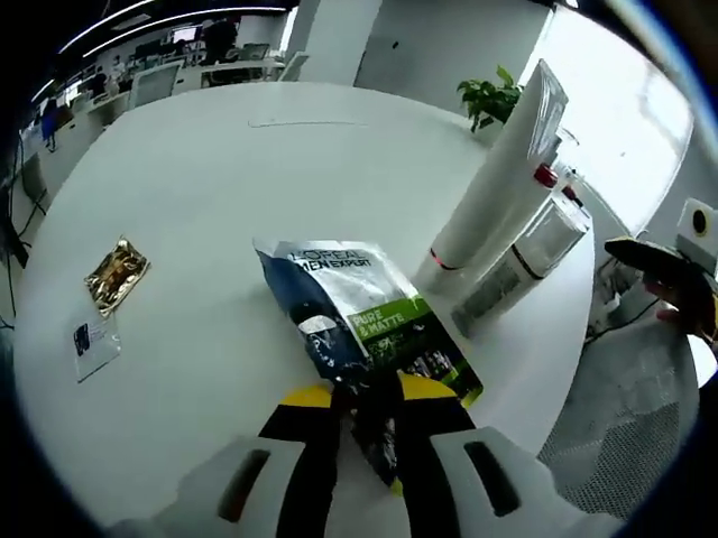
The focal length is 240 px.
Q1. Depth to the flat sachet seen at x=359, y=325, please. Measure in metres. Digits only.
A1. 0.127

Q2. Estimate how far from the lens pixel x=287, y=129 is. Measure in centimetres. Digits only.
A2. 34.4

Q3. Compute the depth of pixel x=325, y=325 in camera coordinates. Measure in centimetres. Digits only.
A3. 11.6

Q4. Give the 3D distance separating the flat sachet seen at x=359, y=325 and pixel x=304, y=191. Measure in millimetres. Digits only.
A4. 171

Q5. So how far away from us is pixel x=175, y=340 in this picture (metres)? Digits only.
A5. 0.114

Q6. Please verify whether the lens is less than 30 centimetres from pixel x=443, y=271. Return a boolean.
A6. True

